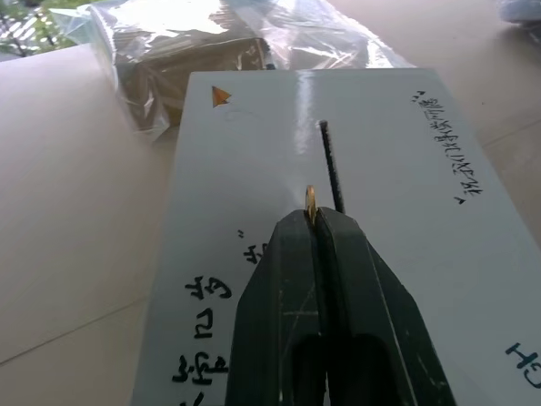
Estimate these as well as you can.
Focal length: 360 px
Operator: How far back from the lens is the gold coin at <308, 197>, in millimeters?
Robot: 113 mm
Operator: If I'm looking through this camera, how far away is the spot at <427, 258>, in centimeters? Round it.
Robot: 11 cm
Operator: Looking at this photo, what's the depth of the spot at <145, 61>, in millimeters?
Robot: 313 mm
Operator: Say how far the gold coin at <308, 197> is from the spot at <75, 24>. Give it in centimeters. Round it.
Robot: 45 cm
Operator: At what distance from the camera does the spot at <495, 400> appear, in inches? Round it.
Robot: 4 in
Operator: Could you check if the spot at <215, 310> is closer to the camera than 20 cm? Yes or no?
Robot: yes
